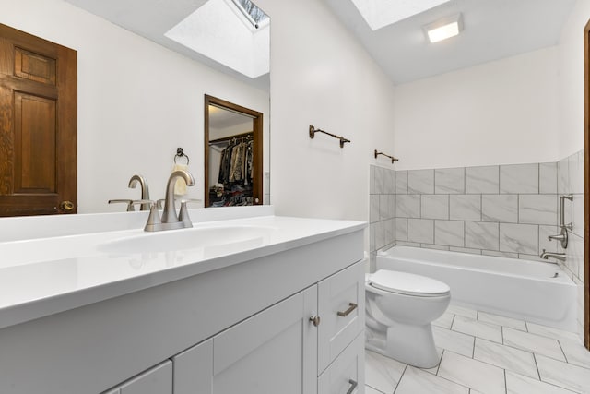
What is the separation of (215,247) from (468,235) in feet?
9.75

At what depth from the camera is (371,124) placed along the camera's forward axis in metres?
2.61

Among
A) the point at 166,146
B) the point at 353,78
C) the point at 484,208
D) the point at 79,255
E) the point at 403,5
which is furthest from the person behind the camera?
the point at 484,208

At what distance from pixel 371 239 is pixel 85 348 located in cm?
241

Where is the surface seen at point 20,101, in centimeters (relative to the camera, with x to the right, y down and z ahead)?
(-71, -25, 71)

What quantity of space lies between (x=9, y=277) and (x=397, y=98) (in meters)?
3.56

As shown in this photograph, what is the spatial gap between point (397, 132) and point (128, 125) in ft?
9.80

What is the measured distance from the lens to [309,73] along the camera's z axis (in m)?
1.76

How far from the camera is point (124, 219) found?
90 centimetres

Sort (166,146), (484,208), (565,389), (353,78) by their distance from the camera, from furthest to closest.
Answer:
(484,208) → (353,78) → (565,389) → (166,146)

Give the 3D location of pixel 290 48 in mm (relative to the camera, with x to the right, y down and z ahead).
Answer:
(-25, -885, 1617)

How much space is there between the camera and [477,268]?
8.75ft

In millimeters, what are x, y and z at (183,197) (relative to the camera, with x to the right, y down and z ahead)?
(-446, 0, 1090)

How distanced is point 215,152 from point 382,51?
2.09m

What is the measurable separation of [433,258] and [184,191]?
2716 millimetres

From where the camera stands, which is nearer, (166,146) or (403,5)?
(166,146)

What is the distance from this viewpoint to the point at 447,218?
291 cm

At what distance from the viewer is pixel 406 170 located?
319cm

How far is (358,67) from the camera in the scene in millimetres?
2369

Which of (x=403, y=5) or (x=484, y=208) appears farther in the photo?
(x=484, y=208)

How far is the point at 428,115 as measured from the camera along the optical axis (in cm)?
305

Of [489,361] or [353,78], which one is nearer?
[489,361]

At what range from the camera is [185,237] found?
918mm
